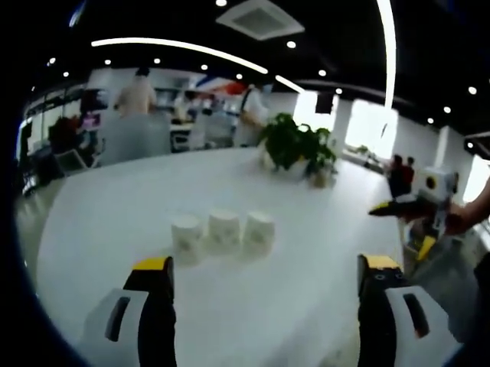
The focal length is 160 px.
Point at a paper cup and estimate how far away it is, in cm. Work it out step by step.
Pixel: (259, 231)
Edge pixels: (244, 231), (273, 236)
Apparent span = √((273 − 244)² + (236 − 231)²) = 29 px
Physical span ≈ 5.5 cm
Depth = focal length × physical span / apparent span = 160 × 5.5 / 29 = 30.3 cm
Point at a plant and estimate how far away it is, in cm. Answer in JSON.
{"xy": [292, 143], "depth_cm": 65.8}
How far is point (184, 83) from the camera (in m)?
3.65
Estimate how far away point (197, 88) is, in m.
3.98
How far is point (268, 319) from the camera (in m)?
0.19
